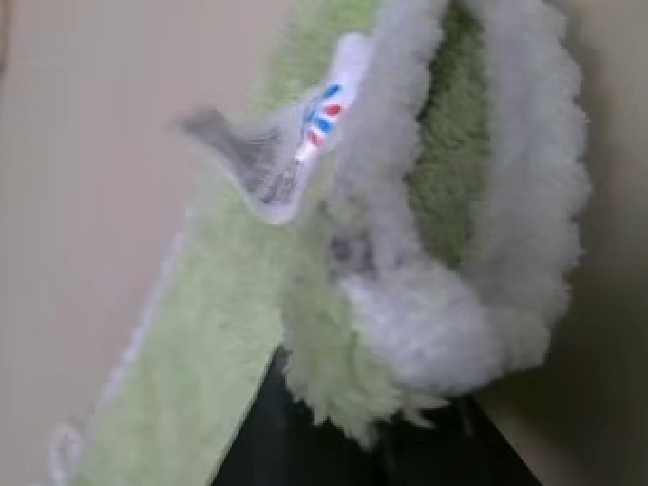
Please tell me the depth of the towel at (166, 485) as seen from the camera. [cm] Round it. 18cm from the camera.
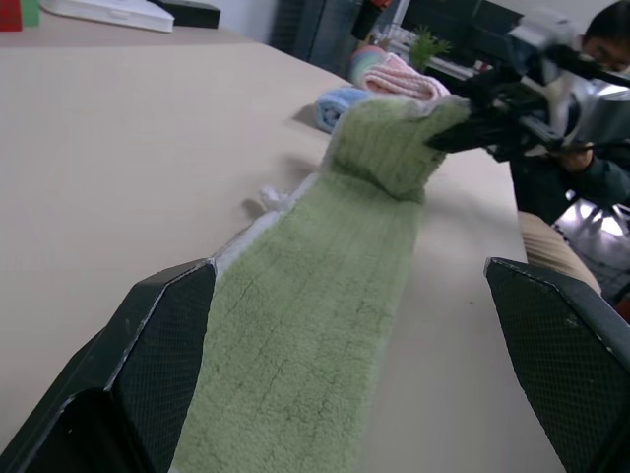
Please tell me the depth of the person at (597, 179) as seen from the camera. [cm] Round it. 88cm from the camera.
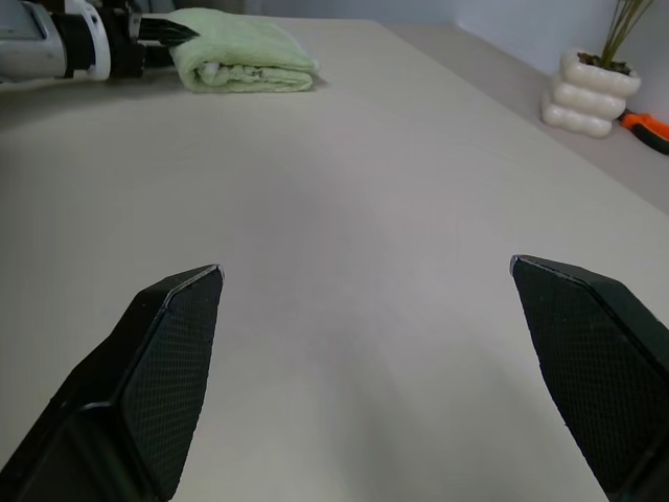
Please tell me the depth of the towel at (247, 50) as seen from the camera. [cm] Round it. 44cm from the camera.
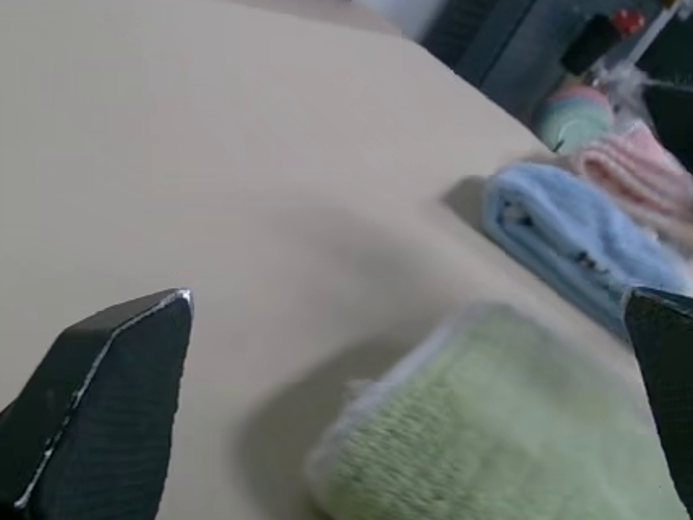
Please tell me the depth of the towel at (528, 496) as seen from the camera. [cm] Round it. 18cm from the camera.
